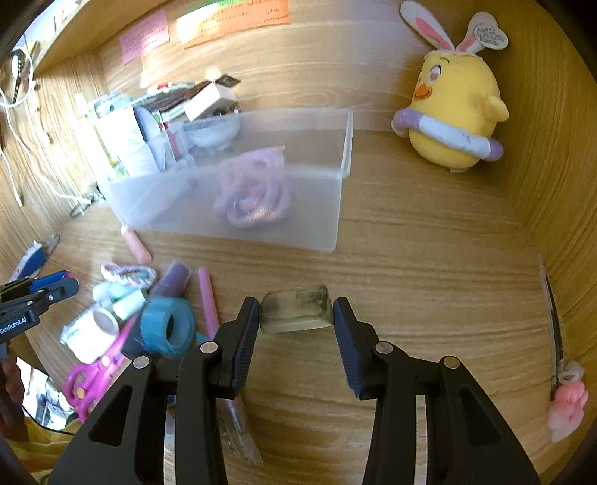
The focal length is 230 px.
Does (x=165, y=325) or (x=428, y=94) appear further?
(x=428, y=94)

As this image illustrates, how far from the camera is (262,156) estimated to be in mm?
254

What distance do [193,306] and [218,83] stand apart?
352 millimetres

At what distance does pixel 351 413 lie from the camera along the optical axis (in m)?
0.10

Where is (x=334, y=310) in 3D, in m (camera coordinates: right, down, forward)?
(0.020, 0.031, 0.113)

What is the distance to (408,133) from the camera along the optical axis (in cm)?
26.7

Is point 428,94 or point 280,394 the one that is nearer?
point 280,394

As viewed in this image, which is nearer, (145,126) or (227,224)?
(227,224)

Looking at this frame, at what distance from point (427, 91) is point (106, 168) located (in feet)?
1.74

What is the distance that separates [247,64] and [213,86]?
0.270 ft

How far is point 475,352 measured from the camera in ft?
0.35

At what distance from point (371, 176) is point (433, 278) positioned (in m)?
0.15

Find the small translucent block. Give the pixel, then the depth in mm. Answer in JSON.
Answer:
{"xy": [296, 309], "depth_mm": 116}

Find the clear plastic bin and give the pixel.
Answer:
(335,208)

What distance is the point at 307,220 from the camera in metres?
0.16

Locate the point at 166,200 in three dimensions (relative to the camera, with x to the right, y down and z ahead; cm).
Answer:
(-11.3, -4.2, 18.0)

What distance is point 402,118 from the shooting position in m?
0.23

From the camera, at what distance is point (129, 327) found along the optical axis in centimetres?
14.0

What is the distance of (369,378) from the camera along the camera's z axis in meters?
0.07
